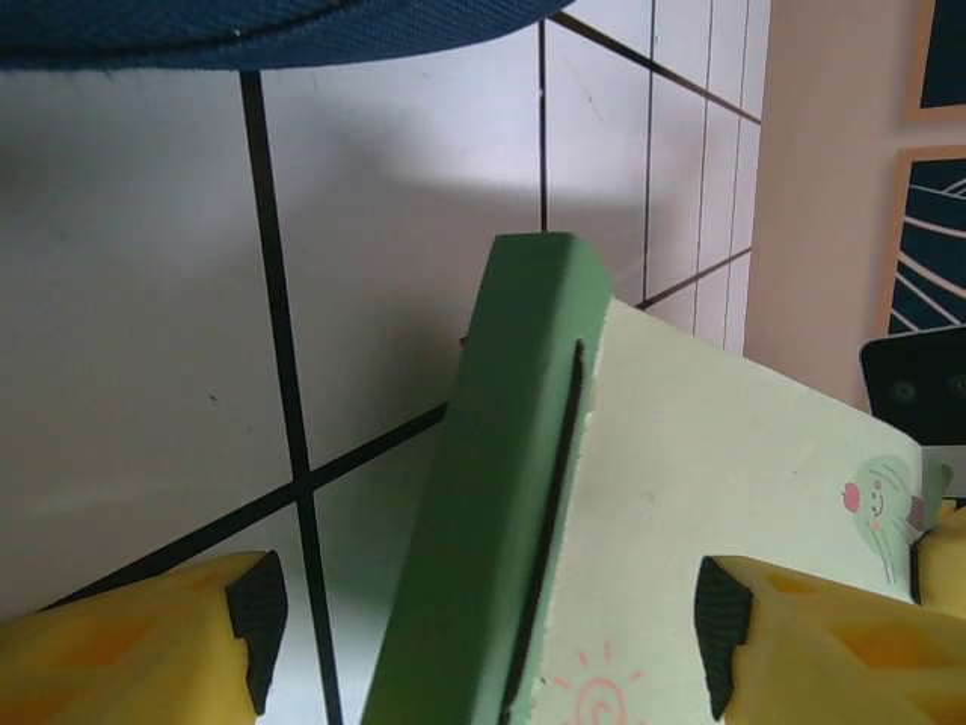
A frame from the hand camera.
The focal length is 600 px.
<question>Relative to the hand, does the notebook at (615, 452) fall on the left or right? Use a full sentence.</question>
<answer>Aligning the TCP with the notebook at (615, 452) requires a shift to the right.</answer>
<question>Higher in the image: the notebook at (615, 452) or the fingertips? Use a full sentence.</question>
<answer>In the image, the notebook at (615, 452) appears higher than the fingertips.</answer>
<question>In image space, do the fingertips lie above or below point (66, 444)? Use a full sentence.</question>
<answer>The fingertips appear below point (66, 444) in the picture.</answer>
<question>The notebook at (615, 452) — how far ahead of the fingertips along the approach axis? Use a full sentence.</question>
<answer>The notebook at (615, 452) lies ahead of the gripper tips, along the gripper axis, by 0.023 meters.</answer>
